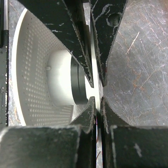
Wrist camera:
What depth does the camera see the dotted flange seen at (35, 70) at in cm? I'd say 14.1 centimetres.
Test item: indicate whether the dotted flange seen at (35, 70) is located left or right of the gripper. It's left for the dotted flange seen at (35, 70).
